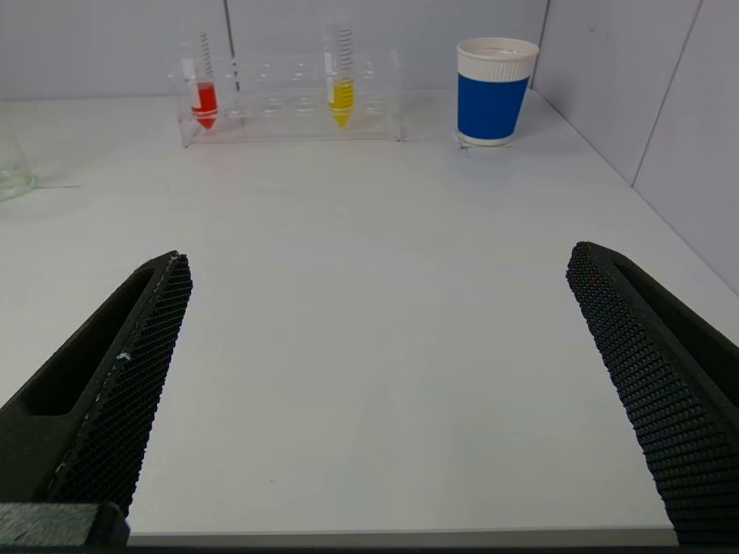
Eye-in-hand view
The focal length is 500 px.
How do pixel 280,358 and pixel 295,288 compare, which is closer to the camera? Pixel 280,358
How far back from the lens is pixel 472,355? 297 mm
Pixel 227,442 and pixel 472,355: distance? 145 mm
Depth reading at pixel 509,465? 240 mm
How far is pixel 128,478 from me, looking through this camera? 85 mm
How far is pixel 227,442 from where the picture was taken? 246 mm
